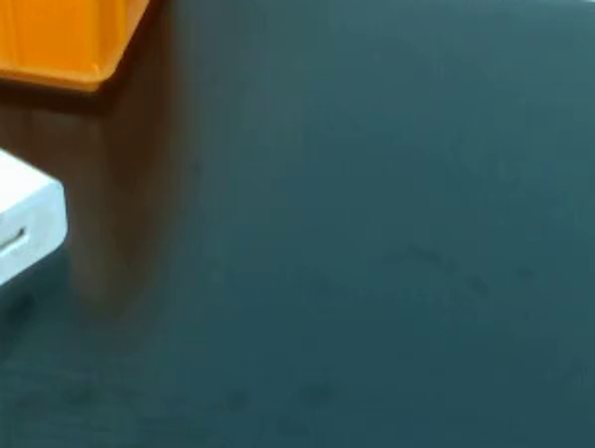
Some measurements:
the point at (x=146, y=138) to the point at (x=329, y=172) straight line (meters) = 0.074
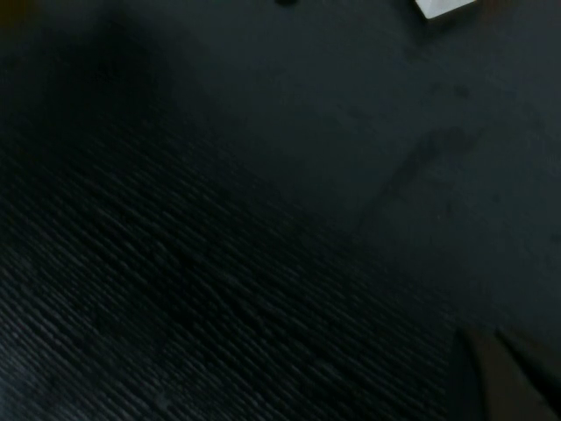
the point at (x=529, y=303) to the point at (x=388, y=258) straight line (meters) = 0.080
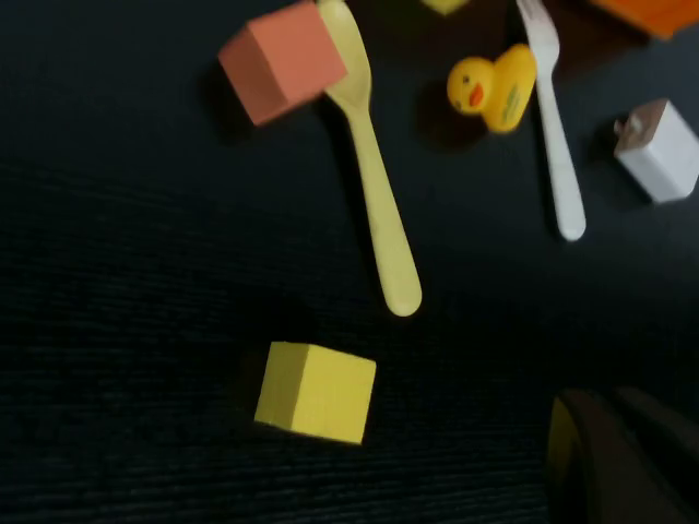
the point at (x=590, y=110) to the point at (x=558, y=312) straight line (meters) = 0.150
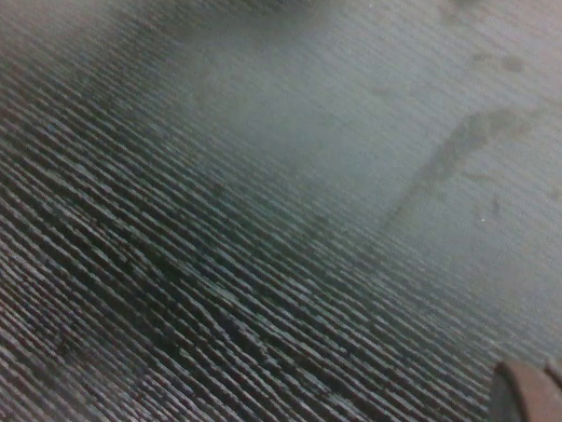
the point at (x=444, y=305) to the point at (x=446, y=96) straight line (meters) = 0.106
